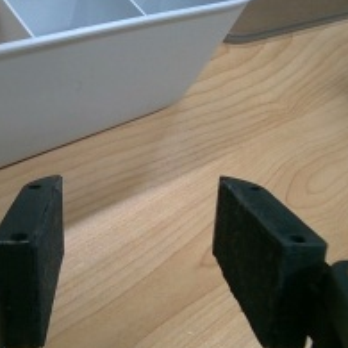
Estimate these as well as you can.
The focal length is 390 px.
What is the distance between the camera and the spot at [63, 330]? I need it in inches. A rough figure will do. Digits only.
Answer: 6
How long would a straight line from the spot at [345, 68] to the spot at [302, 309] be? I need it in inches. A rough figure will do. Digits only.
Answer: 13
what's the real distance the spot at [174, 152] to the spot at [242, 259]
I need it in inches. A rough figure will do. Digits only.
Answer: 5
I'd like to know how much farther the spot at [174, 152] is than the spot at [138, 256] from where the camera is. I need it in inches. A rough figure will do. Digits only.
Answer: 2
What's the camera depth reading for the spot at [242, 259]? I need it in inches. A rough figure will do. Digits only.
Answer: 4
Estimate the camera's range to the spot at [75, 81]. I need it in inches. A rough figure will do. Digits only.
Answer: 6
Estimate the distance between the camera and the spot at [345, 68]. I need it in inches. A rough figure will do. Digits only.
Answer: 14
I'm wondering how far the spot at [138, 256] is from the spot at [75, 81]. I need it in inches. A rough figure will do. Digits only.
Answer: 3
